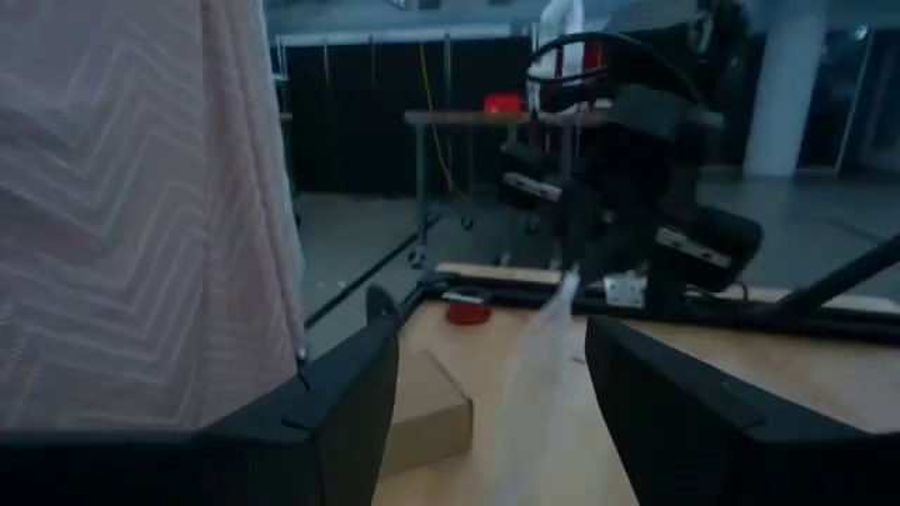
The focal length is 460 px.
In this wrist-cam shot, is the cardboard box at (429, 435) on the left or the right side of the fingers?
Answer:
Left.
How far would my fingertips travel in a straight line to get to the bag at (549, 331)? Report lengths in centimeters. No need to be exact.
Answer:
About 18 cm.
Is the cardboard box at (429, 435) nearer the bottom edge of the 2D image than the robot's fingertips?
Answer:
Yes.
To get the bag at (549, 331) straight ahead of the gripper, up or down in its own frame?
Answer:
Down.
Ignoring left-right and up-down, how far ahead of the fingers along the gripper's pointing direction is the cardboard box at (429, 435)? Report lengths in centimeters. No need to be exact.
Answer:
About 21 cm.
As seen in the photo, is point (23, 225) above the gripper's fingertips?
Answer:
Yes.
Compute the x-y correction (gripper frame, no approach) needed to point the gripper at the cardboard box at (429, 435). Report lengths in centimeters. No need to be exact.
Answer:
Left by 3 cm; down by 22 cm.
